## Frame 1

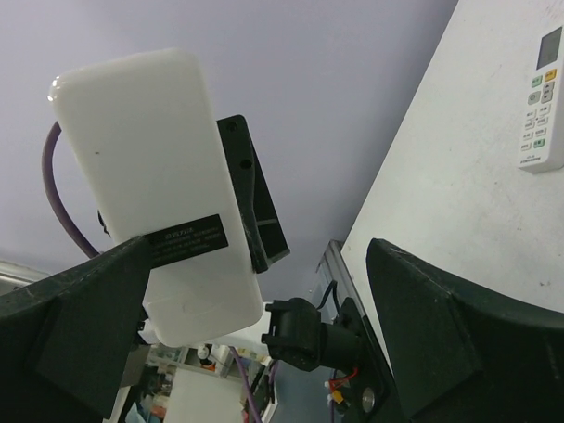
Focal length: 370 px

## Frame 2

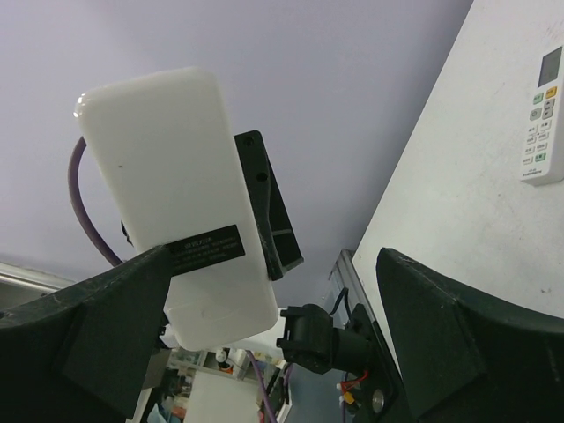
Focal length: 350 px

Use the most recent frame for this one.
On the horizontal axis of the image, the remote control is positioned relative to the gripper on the right.
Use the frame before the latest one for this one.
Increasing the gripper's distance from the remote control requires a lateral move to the left.
